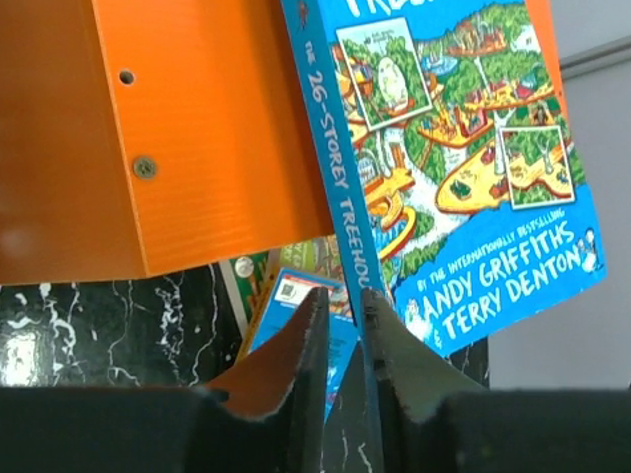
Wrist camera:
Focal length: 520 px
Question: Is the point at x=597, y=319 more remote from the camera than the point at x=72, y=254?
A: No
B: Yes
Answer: B

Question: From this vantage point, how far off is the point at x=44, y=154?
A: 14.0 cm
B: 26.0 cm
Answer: B

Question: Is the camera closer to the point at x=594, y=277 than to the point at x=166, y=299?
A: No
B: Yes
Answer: B

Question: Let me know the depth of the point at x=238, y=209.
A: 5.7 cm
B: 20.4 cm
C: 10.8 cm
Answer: B

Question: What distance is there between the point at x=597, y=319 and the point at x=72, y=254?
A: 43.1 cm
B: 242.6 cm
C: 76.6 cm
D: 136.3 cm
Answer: C

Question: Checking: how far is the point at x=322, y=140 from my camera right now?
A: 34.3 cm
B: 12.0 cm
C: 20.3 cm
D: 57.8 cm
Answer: C

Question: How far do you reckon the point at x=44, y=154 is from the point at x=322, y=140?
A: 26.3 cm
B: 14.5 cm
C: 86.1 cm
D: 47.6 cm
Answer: B

